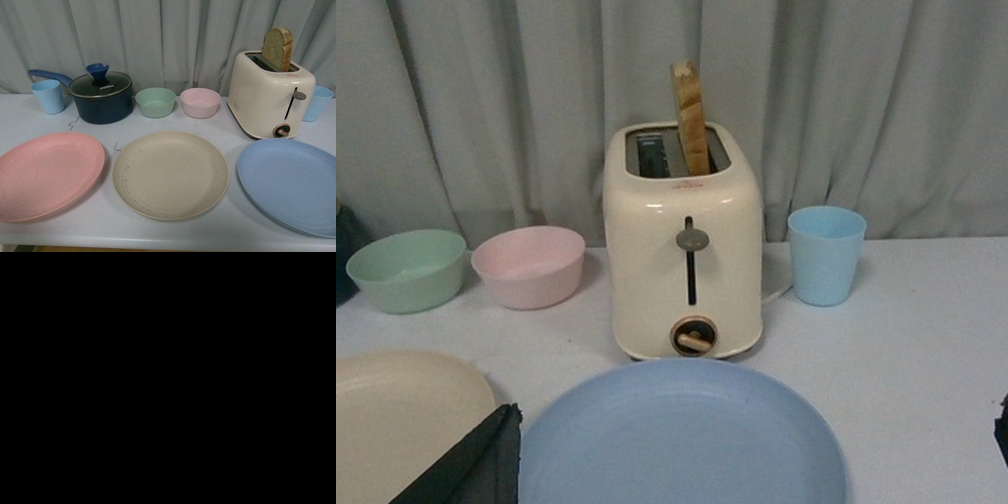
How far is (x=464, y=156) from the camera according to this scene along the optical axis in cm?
64.2

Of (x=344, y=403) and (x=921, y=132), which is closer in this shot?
(x=344, y=403)

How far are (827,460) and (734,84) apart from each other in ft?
1.19

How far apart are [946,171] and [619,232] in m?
0.40

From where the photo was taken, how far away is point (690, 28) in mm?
568

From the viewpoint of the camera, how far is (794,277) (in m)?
0.59

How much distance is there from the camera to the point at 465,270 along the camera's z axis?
682 mm

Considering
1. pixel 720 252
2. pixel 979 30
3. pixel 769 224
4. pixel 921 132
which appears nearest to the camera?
pixel 720 252

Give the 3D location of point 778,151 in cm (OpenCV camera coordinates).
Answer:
(11.5, -10.8, 63.4)

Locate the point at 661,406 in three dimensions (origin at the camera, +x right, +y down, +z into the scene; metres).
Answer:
(-0.009, 0.125, 0.467)

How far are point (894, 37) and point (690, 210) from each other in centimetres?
29.0

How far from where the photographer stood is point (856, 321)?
22.26 inches

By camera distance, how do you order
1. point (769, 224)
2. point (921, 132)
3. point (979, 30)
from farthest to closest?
point (769, 224) → point (921, 132) → point (979, 30)

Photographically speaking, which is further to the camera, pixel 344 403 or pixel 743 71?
pixel 743 71

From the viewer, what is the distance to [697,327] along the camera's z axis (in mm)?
475

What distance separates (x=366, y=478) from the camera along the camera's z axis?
415 mm

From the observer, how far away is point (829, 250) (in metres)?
0.55

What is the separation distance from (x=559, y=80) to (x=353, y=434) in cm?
36.8

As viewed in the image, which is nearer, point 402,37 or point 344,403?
point 344,403

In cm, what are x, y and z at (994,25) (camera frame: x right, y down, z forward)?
(31.2, -21.9, 56.1)

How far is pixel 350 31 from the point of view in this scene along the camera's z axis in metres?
0.57

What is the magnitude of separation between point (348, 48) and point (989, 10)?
61.6 centimetres

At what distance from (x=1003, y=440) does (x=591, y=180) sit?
22.88 inches
